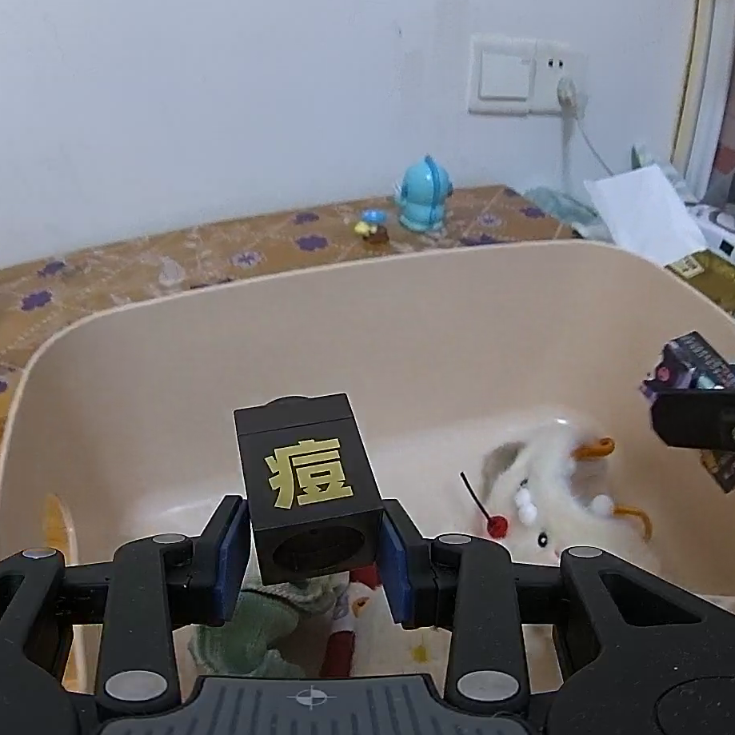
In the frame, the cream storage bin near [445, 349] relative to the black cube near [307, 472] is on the right.
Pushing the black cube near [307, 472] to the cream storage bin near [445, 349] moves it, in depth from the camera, farther
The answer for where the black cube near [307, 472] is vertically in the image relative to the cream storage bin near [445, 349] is down.
